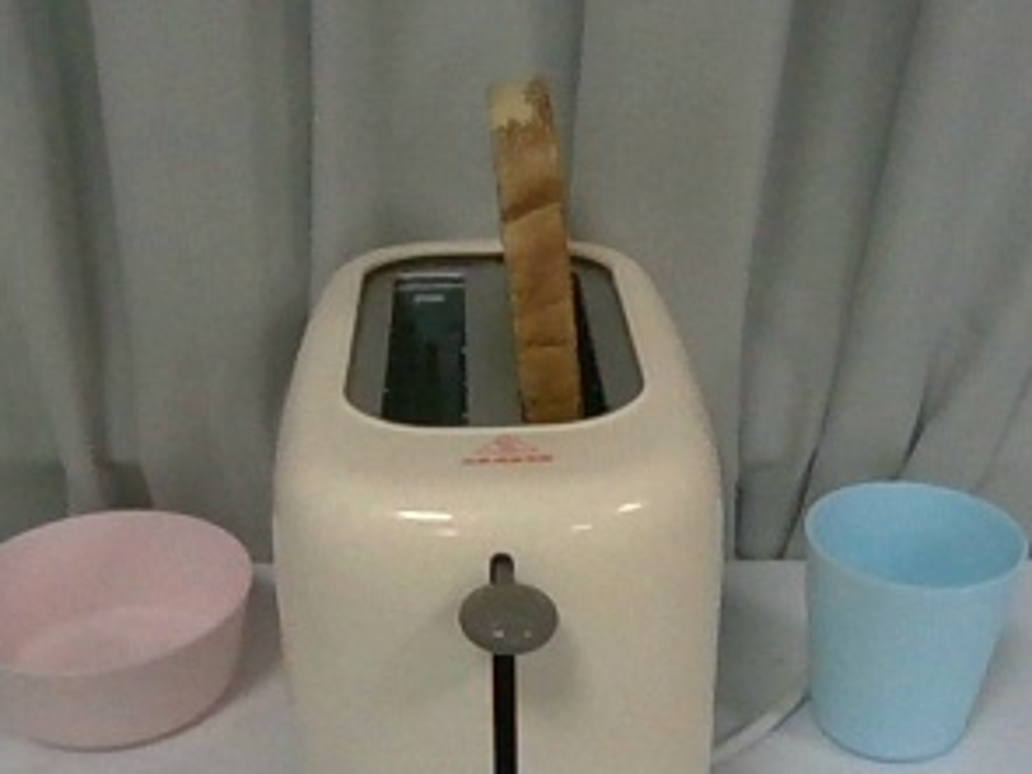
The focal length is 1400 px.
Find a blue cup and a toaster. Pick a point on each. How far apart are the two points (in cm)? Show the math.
Blue cup: pixel (886, 677), depth ≈ 48.2 cm
Toaster: pixel (498, 583), depth ≈ 34.7 cm
Gap in the image plane ≈ 14.4 cm
Depth gap = 48.2 - 34.7 = 13.5 cm
Distance = √(gap in the image plane² + depth gap²) = √(14.4² + 13.5²) = 19.7 cm
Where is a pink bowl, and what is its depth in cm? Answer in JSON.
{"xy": [103, 625], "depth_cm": 58.1}
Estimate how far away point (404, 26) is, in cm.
48.5
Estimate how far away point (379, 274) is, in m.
0.509
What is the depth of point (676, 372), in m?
0.422
